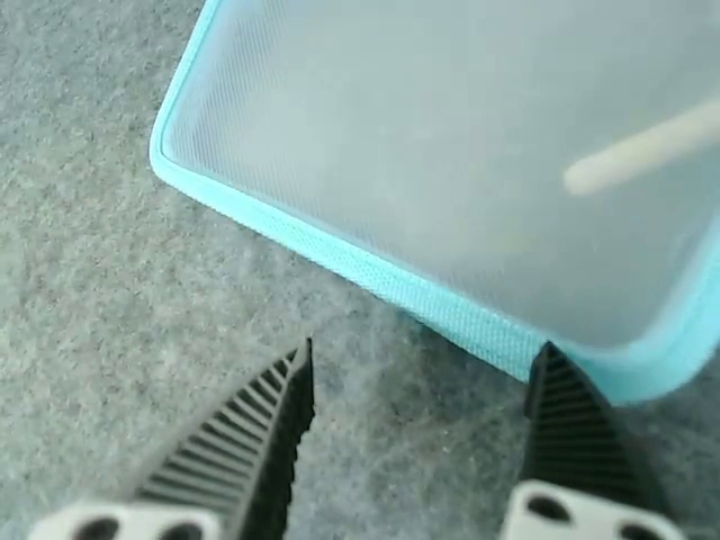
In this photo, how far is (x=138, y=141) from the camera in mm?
216

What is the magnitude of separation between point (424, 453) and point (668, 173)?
0.100 metres

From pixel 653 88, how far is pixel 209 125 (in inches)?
5.65

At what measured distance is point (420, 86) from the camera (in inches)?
6.72

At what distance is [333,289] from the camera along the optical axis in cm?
16.4

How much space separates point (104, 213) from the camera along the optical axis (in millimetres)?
211

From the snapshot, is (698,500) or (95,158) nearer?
(698,500)

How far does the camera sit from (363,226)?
166mm

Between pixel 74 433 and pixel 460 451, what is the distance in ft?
0.467

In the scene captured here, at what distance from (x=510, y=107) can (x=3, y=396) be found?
0.220m

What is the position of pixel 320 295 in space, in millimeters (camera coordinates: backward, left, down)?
(-164, 13, 7)

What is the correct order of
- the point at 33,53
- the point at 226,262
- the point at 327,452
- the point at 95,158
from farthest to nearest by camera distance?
the point at 33,53
the point at 95,158
the point at 226,262
the point at 327,452

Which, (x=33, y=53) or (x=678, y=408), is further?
(x=33, y=53)

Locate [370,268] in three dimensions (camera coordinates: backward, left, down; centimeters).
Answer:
(-15.8, -0.4, -0.2)

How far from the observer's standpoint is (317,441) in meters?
0.154

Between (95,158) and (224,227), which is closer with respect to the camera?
(224,227)

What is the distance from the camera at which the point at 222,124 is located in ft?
0.607

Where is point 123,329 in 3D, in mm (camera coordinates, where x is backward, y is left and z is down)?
(-190, 88, 21)

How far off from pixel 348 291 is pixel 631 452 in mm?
96

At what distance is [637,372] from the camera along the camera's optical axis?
4.85 inches

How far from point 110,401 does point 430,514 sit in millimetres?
121

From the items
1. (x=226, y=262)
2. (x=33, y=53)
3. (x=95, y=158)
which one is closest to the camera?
(x=226, y=262)

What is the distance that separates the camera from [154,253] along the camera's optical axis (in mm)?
195
